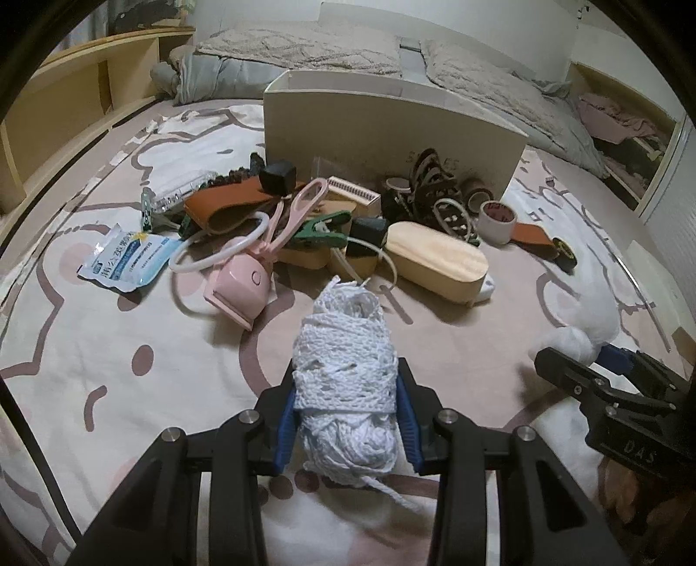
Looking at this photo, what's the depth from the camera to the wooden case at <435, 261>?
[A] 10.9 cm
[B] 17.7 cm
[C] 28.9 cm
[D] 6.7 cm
[B]
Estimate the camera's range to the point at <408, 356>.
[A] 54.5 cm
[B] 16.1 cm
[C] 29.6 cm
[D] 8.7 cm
[B]
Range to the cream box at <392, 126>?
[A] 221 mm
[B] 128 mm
[A]
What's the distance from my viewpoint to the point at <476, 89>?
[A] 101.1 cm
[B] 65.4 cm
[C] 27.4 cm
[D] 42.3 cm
[B]
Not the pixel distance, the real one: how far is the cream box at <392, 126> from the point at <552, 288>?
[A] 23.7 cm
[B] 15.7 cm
[A]
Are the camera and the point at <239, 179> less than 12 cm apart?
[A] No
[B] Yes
[A]
